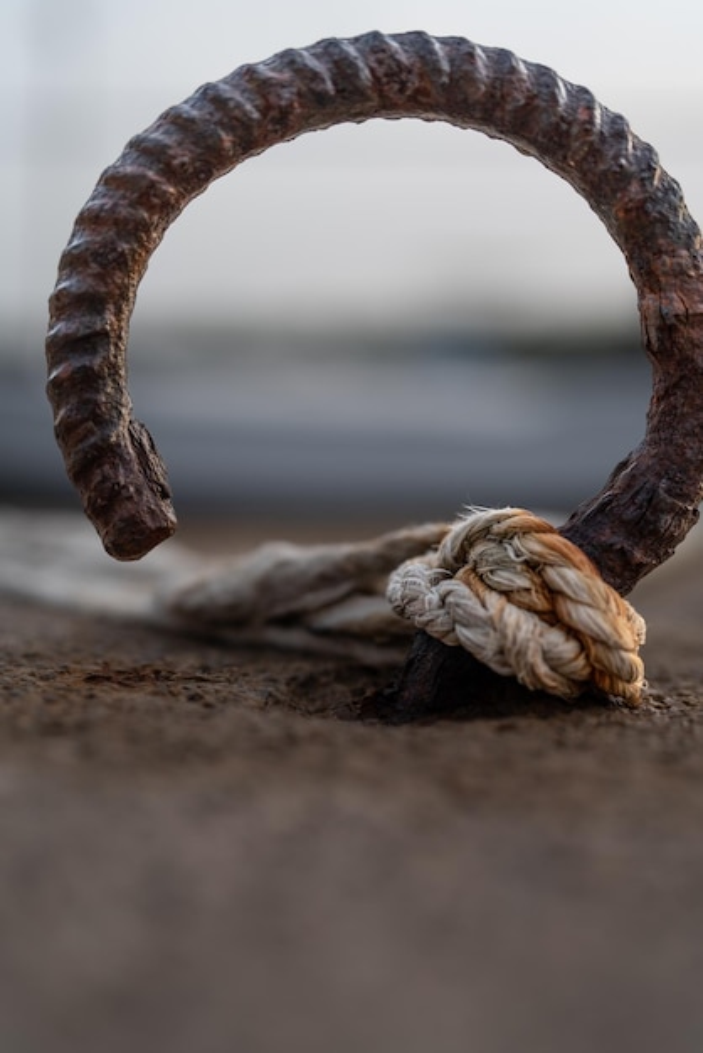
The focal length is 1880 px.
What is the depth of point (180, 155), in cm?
52.9
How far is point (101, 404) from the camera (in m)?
0.53
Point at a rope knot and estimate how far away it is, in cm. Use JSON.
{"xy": [525, 606], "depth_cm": 51.7}
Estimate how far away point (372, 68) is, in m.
0.53
